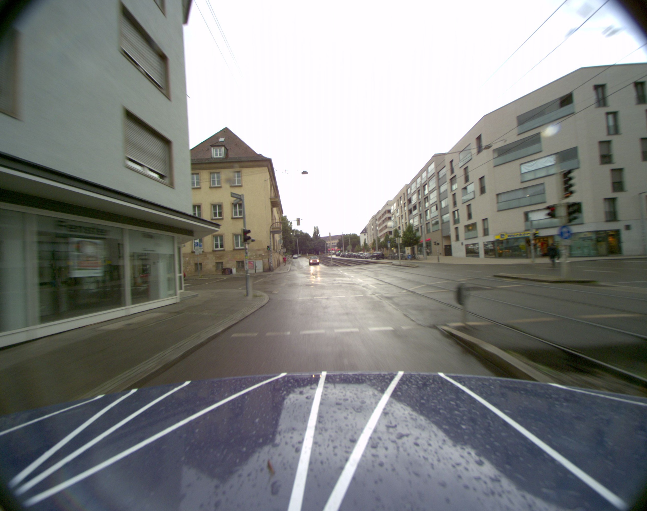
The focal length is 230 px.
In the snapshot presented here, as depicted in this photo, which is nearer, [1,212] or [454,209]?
[1,212]

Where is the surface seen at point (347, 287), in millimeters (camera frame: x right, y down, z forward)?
(1029, 1316, 10184)

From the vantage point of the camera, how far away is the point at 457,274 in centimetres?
1257

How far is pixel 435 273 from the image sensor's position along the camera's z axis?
1337 centimetres

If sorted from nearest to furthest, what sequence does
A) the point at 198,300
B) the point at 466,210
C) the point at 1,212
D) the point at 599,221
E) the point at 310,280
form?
the point at 1,212
the point at 198,300
the point at 310,280
the point at 599,221
the point at 466,210

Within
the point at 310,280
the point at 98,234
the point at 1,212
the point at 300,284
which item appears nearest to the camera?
the point at 1,212

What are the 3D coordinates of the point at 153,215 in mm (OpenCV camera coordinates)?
(-4547, -1137, 6040)

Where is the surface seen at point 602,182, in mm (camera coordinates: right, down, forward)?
(27479, -7434, 22449)

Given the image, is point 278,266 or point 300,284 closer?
point 300,284

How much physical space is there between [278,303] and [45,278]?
6006mm

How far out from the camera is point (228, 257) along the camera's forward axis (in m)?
27.0

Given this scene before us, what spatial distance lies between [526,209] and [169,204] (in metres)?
35.2

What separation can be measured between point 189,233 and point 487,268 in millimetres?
17083

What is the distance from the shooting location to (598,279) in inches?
338

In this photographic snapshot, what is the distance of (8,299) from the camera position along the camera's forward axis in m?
4.01

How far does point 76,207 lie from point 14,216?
2.70ft

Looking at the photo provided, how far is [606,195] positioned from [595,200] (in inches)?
52.7

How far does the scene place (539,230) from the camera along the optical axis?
2563 cm

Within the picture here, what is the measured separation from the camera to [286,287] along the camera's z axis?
1339 centimetres

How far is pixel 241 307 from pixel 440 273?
435 inches

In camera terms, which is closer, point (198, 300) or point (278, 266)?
point (198, 300)

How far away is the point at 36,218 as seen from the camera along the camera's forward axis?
169 inches

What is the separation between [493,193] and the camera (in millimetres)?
29192
